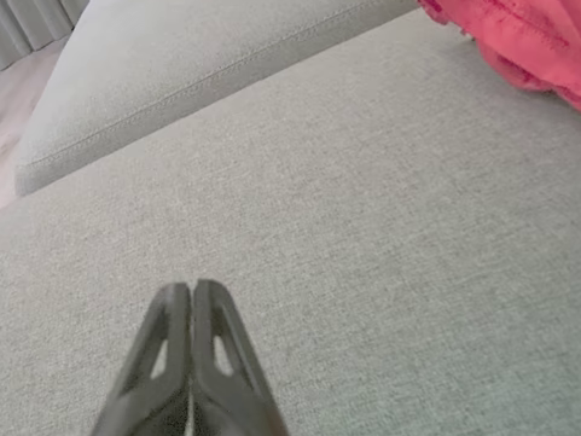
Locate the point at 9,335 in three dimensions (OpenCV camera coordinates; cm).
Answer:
(-14.0, 5.8, 27.6)

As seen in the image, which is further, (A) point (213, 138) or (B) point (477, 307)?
(A) point (213, 138)

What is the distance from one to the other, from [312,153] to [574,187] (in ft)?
0.400

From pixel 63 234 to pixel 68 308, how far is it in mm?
82

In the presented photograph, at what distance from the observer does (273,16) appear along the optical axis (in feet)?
2.244

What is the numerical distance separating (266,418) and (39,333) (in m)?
0.230

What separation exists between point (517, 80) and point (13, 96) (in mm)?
2938

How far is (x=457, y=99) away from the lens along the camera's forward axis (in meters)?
0.307

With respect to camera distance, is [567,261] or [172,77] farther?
[172,77]

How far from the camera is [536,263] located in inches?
8.23

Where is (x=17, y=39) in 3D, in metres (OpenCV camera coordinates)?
(-1.718, -1.141, 3.584)

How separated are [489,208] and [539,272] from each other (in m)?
0.037

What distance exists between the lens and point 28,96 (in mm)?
2631

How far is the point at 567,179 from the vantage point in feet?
0.773

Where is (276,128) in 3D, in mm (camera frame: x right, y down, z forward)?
(-10, -52, 355)

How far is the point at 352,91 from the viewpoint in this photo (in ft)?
1.184

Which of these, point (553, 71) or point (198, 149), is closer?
point (553, 71)

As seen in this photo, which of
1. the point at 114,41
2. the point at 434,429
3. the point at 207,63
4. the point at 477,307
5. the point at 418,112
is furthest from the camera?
the point at 114,41

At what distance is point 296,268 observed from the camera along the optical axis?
0.794 ft

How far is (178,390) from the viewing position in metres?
0.076

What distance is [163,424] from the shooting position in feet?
0.236

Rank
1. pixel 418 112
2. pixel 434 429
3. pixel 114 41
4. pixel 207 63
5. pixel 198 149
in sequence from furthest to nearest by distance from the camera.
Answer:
1. pixel 114 41
2. pixel 207 63
3. pixel 198 149
4. pixel 418 112
5. pixel 434 429

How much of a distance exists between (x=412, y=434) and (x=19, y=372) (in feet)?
0.564
